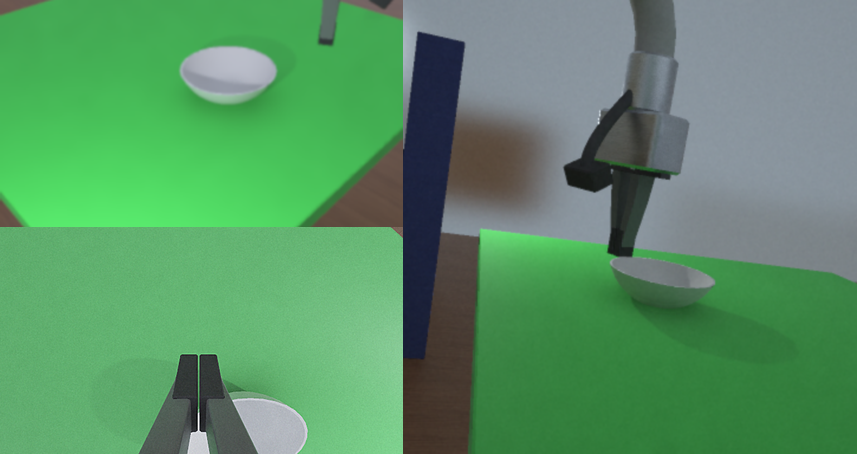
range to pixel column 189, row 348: 0.184 m
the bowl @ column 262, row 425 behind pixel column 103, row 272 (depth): 0.087 m
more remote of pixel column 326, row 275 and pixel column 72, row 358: Pixel column 72, row 358
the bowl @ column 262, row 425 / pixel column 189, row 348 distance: 0.167 m
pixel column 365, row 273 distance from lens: 0.145 m
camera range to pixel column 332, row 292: 0.153 m
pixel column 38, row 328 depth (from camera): 0.174 m
